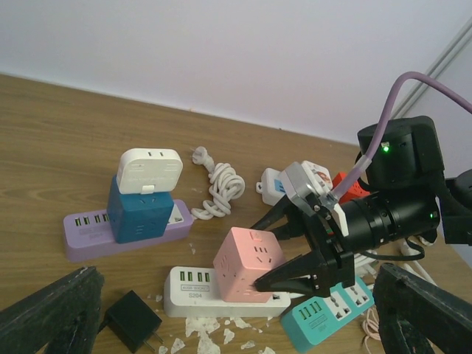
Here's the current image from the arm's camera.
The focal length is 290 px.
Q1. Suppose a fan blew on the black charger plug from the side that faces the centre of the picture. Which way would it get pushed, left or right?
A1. Left.

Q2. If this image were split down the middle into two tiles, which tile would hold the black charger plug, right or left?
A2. Left.

